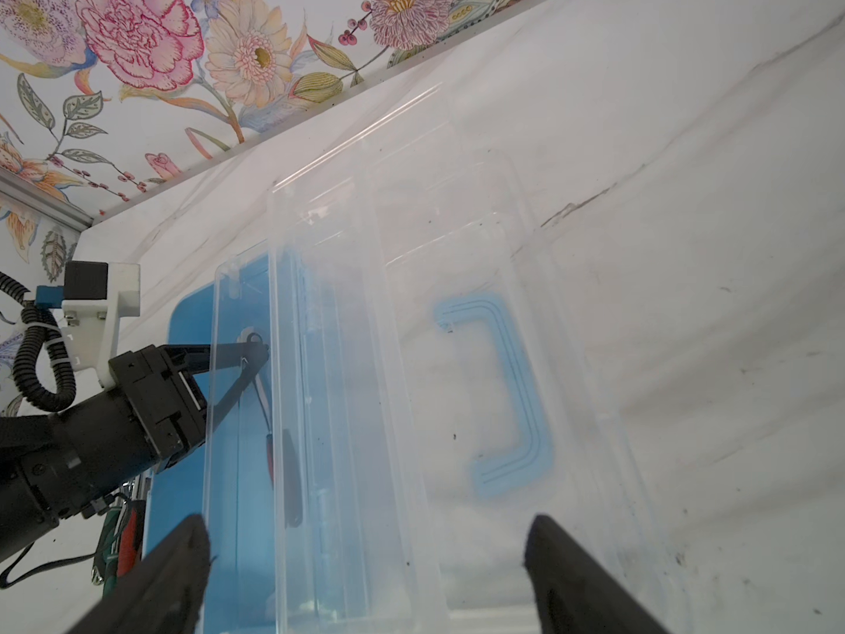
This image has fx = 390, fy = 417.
<question>Could you work out how far sideways the hand must move to line up with the blue handle located at <523, 391>?</question>
<answer>4.3 in right</answer>
<question>How far must you still advance to be level with the blue handle located at <523, 391>?</question>
<answer>roughly 5.9 in</answer>
